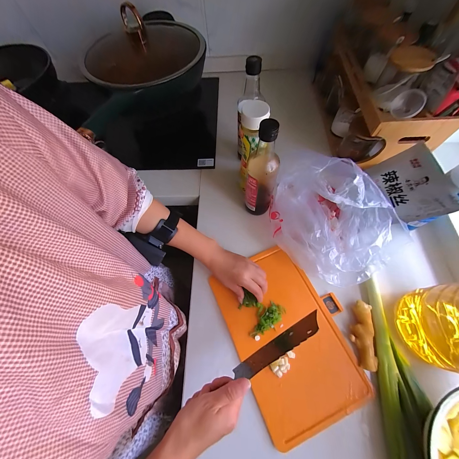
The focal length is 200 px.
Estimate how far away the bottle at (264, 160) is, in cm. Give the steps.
Edge pixels: (274, 118), (251, 213)
Physical size ~ 20.7 cm
Apparent size = sqrt((274 - 251)**2 + (213 - 118)**2) = 98 px
Distance from the camera = focal length * physical size / apparent size = 200 * 20.7 / 98 = 42.2 cm
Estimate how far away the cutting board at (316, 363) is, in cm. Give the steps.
Edge pixels: (252, 256), (333, 423)
Physical size ~ 38.0 cm
Apparent size = sqrt((333 - 252)**2 + (423 - 256)**2) = 186 px
Distance from the camera = focal length * physical size / apparent size = 200 * 38.0 / 186 = 40.9 cm
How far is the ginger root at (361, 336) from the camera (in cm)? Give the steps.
Edge pixels: (358, 300), (366, 370)
Physical size ~ 14.0 cm
Apparent size = sqrt((366 - 358)**2 + (370 - 300)**2) = 70 px
Distance from the camera = focal length * physical size / apparent size = 200 * 14.0 / 70 = 40.0 cm
